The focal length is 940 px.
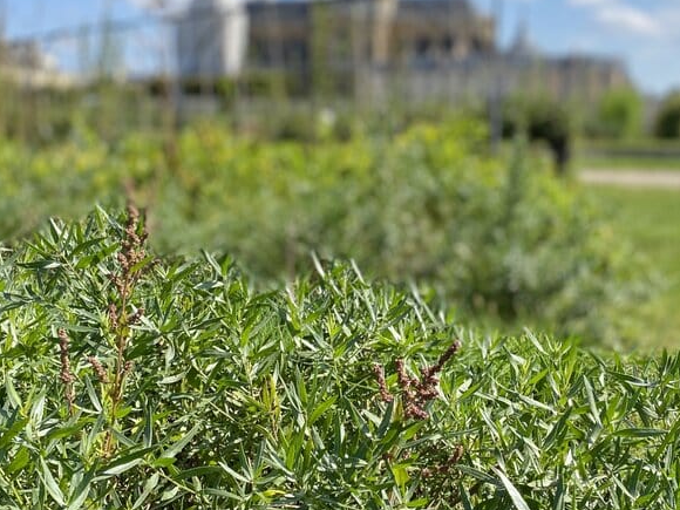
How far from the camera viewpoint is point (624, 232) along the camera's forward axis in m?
9.05

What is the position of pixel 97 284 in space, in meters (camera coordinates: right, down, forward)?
(-0.38, 0.05, 1.50)

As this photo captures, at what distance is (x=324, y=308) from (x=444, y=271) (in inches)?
149

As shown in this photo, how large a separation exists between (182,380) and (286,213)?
4158 millimetres

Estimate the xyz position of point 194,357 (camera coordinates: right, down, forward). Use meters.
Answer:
(-0.22, 0.15, 1.40)

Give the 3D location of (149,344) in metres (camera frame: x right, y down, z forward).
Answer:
(-0.28, 0.13, 1.39)

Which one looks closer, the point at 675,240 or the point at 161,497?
the point at 161,497

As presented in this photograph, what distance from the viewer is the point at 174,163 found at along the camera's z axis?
734cm

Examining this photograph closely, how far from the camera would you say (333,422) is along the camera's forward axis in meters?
1.33

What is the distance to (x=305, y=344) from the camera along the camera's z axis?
1466 mm

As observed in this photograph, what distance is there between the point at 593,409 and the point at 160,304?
65 cm

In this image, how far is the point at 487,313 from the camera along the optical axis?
5107mm

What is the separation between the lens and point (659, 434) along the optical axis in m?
1.28

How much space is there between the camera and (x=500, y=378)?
57.7 inches

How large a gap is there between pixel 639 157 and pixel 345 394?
2813 cm

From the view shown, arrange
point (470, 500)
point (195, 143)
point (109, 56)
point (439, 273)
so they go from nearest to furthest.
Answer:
point (470, 500), point (439, 273), point (195, 143), point (109, 56)

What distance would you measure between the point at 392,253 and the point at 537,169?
2.49m

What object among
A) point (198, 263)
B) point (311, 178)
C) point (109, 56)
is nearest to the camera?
point (198, 263)

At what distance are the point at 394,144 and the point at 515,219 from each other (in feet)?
4.40

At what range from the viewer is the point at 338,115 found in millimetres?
10760

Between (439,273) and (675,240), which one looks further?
(675,240)

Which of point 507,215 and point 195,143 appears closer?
point 507,215

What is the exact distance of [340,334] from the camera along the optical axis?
1472mm
